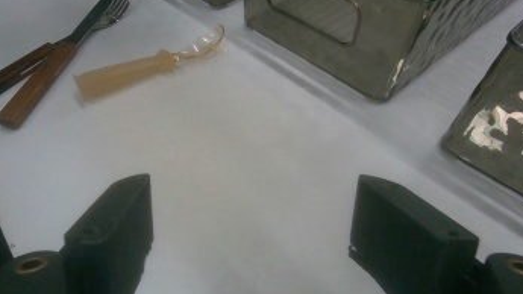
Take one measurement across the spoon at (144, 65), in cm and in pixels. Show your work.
Actual size ≈ 13.0 cm
Endpoints: (79, 89), (222, 38)
Size in the image = √((222 - 79)² + (89 - 38)²) = 152 px
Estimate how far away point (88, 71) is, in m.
0.26
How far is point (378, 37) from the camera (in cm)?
20.4
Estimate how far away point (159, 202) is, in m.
0.20
